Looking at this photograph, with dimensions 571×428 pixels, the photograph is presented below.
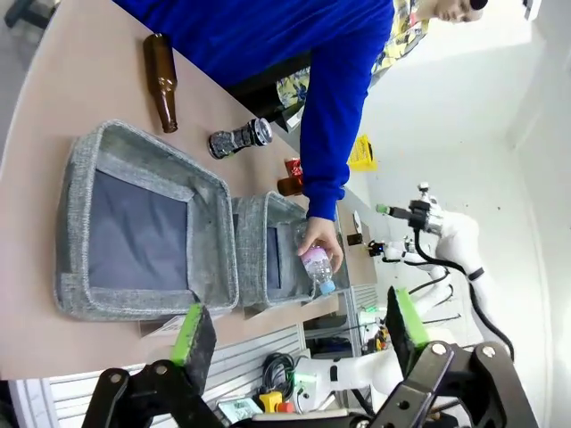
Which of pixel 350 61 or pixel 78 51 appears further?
pixel 350 61

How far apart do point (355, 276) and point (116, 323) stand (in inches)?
77.19

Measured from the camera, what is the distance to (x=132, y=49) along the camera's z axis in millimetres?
475

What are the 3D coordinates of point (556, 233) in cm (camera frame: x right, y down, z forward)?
(255.6, 13.3, 231.2)

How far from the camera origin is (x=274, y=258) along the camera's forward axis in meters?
0.816

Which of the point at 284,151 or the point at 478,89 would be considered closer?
the point at 284,151

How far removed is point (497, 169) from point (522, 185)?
1.071 ft

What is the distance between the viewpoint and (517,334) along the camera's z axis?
2581 mm

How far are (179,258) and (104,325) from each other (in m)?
0.183

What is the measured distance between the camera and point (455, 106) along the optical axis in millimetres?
2439

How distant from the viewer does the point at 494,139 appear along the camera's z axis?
2.953m

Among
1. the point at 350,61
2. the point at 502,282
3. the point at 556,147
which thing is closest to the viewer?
the point at 350,61

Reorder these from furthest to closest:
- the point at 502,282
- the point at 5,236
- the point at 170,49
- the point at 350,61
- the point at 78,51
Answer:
the point at 502,282, the point at 350,61, the point at 170,49, the point at 78,51, the point at 5,236

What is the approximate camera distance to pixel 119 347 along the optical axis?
36.2 centimetres

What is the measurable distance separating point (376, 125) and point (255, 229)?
8.163ft

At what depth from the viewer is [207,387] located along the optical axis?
2.214 feet

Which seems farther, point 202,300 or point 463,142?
point 463,142

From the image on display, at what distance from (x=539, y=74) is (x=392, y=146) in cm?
165.8

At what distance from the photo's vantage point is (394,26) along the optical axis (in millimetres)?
882

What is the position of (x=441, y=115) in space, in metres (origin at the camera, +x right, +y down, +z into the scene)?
(1.387, -0.932, 2.587)

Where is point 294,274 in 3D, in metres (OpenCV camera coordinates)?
(0.021, 0.144, 0.839)

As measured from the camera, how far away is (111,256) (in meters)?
0.385

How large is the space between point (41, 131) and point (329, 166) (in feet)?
1.864
